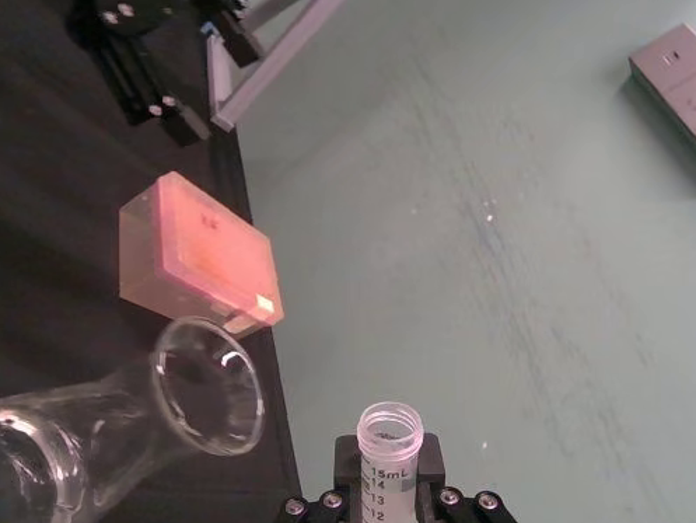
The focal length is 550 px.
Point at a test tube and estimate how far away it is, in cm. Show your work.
Position in the image: (390, 426)
Edge pixels: (362, 483), (415, 483)
Apparent size = 415 − 362 = 53 px
True size ≈ 1.4 cm
Depth = focal length × true size ÷ apparent size = 550 × 1.4 ÷ 53 = 14.5 cm
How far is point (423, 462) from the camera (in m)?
0.147
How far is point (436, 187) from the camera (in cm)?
91.7
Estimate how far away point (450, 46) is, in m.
1.017
